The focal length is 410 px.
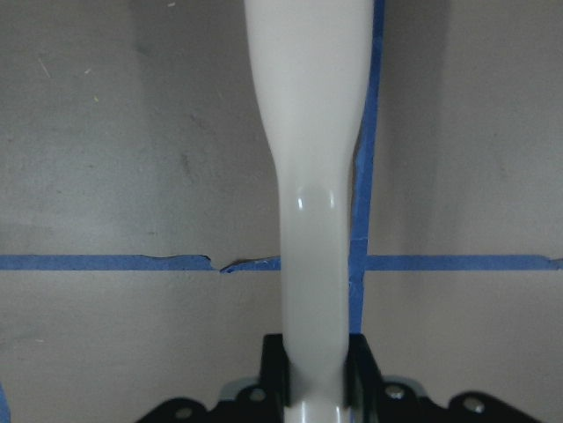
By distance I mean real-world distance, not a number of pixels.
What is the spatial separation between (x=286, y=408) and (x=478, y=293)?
15.1 centimetres

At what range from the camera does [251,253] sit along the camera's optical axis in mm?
231

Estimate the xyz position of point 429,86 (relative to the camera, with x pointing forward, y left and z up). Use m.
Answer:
(0.195, -0.070, 0.060)

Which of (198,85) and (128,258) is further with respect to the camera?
(128,258)

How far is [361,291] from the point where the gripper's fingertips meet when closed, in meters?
0.086

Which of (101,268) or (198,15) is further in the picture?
(101,268)

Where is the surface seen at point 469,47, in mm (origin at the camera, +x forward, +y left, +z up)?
(188, -86, 76)

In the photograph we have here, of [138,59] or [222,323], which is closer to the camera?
[138,59]

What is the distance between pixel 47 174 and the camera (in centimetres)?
21.6

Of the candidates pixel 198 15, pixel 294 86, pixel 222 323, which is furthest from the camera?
pixel 222 323

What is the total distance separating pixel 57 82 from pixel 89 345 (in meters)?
0.160

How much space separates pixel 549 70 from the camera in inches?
7.51

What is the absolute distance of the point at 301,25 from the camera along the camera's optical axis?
124mm

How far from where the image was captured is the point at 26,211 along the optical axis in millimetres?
224

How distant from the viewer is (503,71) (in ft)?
0.629

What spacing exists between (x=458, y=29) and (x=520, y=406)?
24.3cm

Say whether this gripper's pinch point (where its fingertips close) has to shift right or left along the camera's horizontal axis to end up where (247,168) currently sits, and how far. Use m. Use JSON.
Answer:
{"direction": "left", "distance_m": 0.030}

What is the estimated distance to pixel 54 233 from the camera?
22.9cm

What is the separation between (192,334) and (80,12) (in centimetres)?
18.4

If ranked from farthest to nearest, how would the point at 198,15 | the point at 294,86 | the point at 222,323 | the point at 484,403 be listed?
the point at 222,323, the point at 198,15, the point at 294,86, the point at 484,403

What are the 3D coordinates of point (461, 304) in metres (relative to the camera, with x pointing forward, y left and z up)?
(0.242, -0.106, -0.054)

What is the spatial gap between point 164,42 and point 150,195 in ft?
0.253

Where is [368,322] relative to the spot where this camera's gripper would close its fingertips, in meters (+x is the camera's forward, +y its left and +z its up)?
(0.087, -0.040, -0.008)

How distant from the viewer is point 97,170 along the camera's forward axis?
0.214 m

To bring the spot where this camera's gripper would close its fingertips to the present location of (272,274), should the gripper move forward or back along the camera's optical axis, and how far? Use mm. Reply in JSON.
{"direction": "forward", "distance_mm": 76}

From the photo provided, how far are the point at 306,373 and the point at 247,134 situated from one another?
0.118m

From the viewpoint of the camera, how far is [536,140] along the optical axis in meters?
0.204
